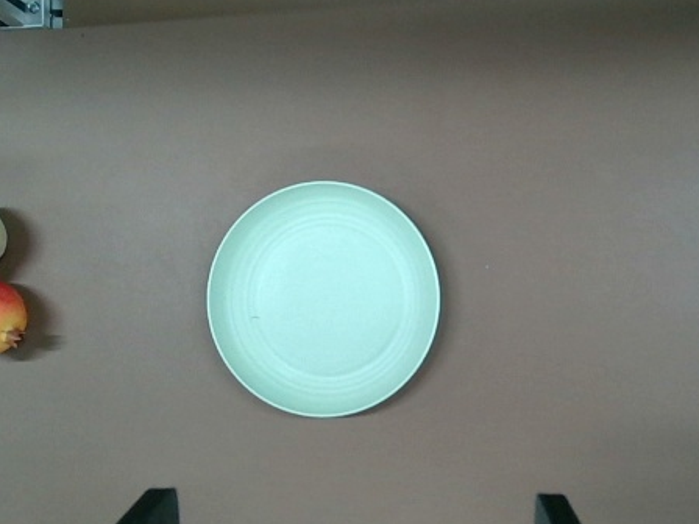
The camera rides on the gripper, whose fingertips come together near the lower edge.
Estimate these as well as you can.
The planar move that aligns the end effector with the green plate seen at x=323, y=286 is 2.5 inches left and 0.3 inches up.
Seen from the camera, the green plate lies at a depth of 23.6 inches.
